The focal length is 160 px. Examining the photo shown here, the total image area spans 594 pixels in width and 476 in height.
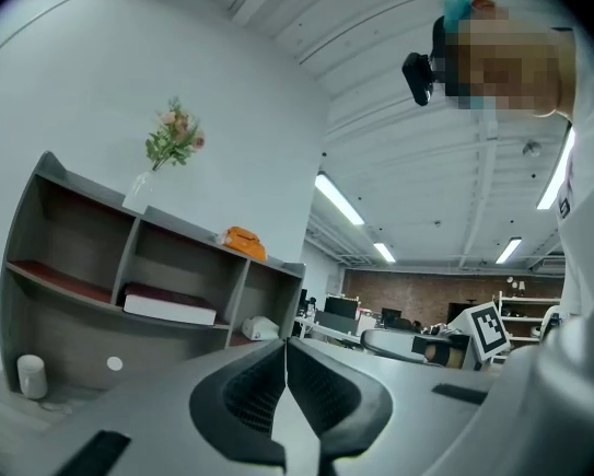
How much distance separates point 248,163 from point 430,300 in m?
5.298

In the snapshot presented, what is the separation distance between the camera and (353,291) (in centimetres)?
487.3

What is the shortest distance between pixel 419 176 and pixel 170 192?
253.1 cm

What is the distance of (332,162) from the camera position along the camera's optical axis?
2.103 metres

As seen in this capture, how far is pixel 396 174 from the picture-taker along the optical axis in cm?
196.6

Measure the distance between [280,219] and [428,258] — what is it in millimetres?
4594

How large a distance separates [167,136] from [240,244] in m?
0.363

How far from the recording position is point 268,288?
680mm

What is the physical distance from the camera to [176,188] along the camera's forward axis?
1.500 feet

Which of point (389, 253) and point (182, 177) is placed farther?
point (389, 253)

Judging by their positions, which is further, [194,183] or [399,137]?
[399,137]

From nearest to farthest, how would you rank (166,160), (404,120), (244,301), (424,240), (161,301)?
(161,301)
(166,160)
(244,301)
(404,120)
(424,240)

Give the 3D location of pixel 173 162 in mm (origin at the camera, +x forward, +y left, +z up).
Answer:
(409, 369, 238)

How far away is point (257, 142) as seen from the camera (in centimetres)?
71.2

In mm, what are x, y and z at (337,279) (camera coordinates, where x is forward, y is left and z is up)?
(4843, -1237, -1249)

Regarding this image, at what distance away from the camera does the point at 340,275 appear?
16.313 ft

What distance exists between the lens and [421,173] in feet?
5.893

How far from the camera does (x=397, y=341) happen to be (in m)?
0.154

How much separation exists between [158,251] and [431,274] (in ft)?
18.376

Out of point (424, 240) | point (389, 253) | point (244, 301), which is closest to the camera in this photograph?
point (244, 301)

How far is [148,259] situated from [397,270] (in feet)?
17.368

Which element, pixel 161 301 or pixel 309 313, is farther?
pixel 309 313

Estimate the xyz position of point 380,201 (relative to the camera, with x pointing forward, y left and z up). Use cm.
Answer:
(252.7, -133.9, 59.6)
